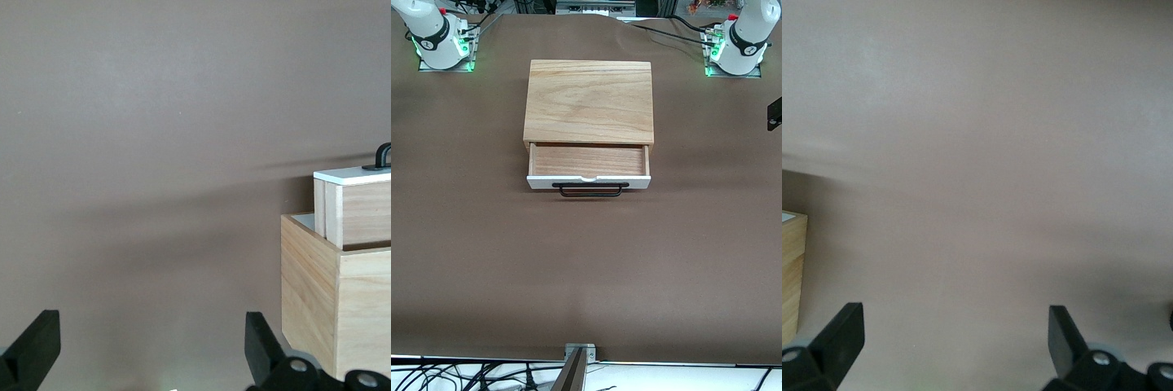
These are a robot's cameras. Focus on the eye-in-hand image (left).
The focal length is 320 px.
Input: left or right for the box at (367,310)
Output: right
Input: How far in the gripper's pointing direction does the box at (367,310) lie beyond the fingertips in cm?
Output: 24.7 centimeters
